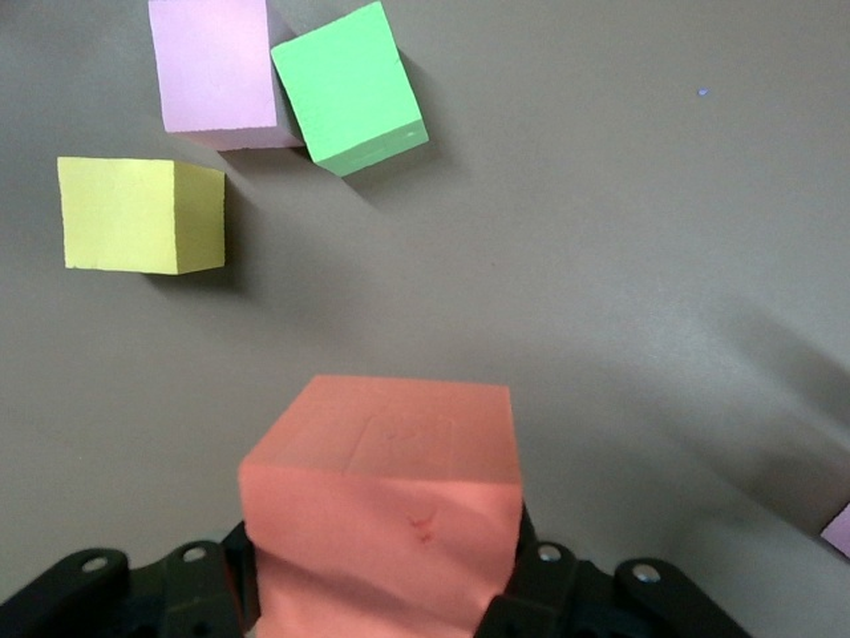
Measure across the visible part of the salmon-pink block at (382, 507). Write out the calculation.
True size: about 6.1 cm
Edge pixels: (243, 507), (521, 507)
Size in pixels = 521 - 243 = 278 px
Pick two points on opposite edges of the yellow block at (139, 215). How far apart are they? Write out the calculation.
True size: about 5.9 cm
Edge pixels: (138, 271), (142, 159)
Size in pixels = sqrt((142 - 138)^2 + (271 - 159)^2) = 112 px
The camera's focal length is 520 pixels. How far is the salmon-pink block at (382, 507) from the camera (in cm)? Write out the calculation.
Depth = focal length * true size / size in pixels = 520 * 6.1 / 278 = 11.4 cm
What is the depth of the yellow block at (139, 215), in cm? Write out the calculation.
Depth = focal length * true size / size in pixels = 520 * 5.9 / 112 = 27.4 cm
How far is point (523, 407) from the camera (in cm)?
34.9
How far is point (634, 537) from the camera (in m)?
0.365
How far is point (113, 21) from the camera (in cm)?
31.2
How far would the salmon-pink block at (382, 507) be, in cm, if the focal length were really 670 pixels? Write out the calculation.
Depth = focal length * true size / size in pixels = 670 * 6.1 / 278 = 14.7 cm
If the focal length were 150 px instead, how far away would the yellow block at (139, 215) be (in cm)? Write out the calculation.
Depth = focal length * true size / size in pixels = 150 * 5.9 / 112 = 7.9 cm
